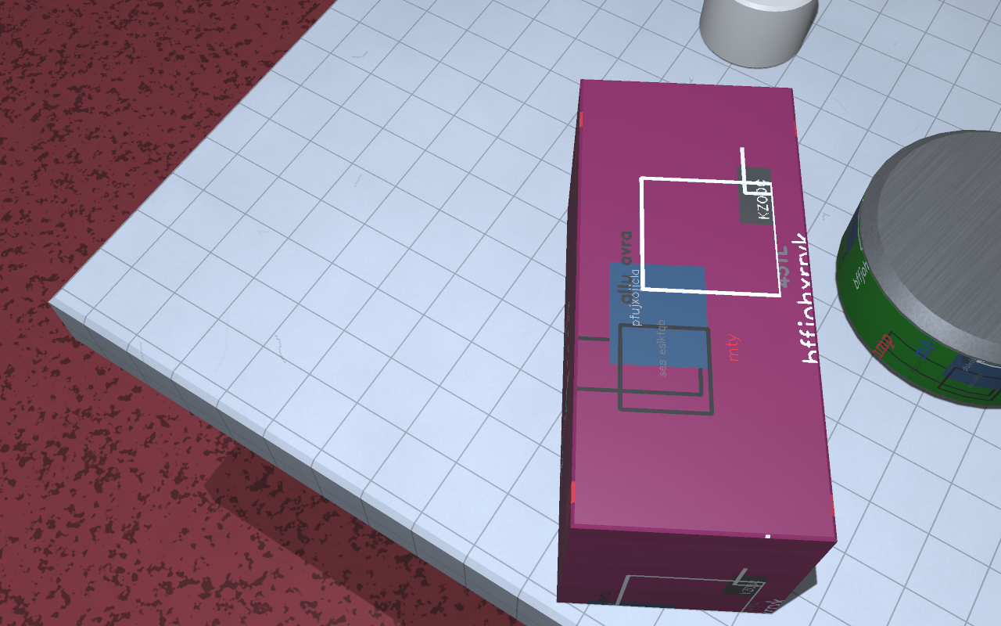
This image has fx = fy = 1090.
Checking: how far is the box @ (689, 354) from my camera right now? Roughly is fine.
11 inches

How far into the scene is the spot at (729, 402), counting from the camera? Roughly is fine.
10 inches

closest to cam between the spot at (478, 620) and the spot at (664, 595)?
the spot at (664, 595)

